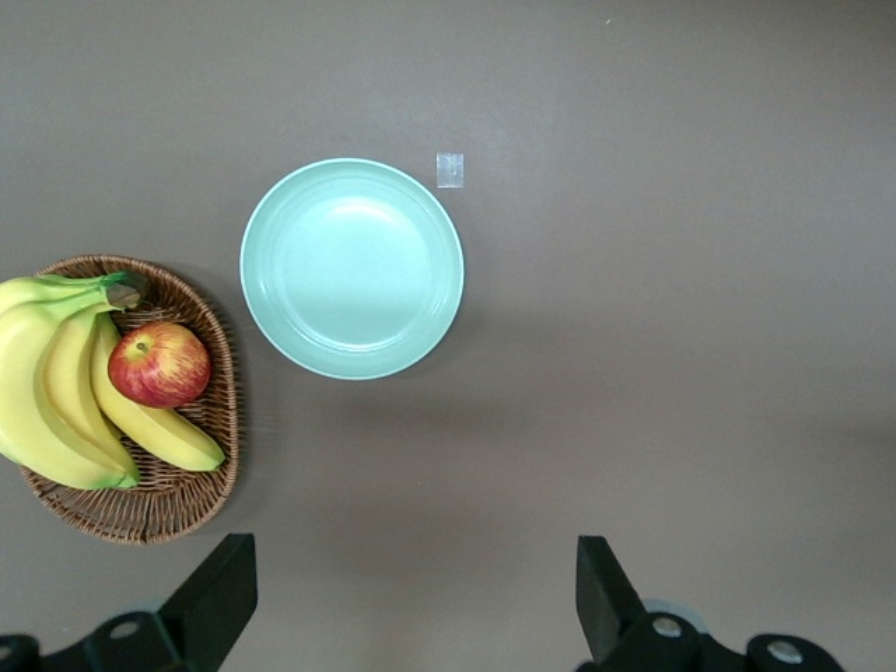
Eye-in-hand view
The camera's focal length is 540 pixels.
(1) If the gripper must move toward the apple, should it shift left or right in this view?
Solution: left
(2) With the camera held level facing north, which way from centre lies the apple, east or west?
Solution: west
